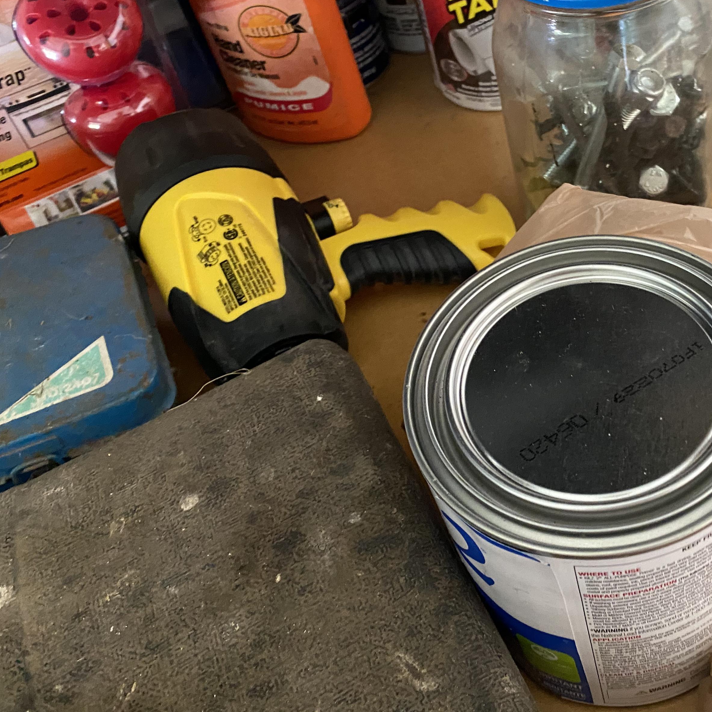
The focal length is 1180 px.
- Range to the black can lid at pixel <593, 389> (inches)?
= 14.3
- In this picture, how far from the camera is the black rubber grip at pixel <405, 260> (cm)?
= 49.7
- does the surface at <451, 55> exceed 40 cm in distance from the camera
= yes
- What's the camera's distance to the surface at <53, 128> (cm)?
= 51.3
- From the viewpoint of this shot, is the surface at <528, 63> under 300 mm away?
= no
